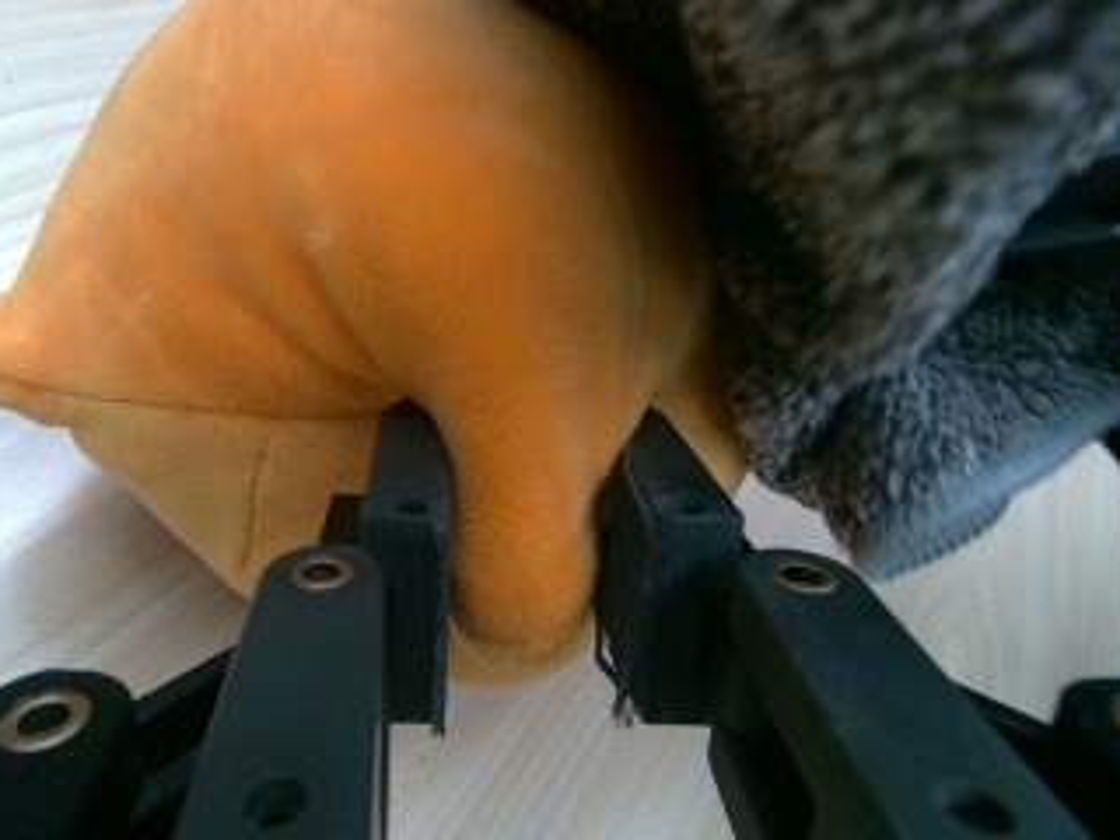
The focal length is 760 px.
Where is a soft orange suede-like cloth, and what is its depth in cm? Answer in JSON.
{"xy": [372, 218], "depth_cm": 7.9}
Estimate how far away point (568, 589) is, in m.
0.086
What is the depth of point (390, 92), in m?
0.083
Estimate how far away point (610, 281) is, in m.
0.082
